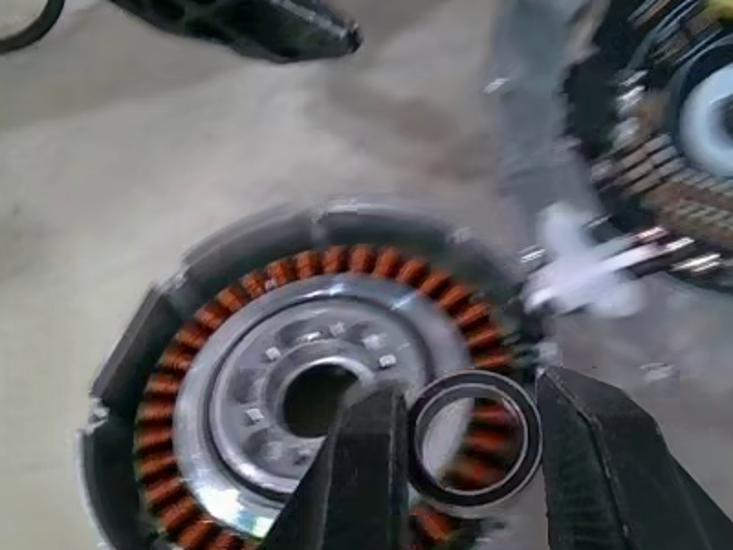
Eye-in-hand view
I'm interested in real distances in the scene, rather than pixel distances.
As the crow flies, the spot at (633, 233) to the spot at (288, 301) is 7.5 cm.
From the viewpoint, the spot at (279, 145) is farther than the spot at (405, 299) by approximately 8.0 cm.
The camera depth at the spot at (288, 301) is 15.9 cm.
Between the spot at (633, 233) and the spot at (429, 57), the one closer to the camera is the spot at (633, 233).
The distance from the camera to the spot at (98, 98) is 27.1 cm.
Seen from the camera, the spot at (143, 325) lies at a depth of 16.4 cm.
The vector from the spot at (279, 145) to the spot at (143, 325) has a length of 8.9 cm.
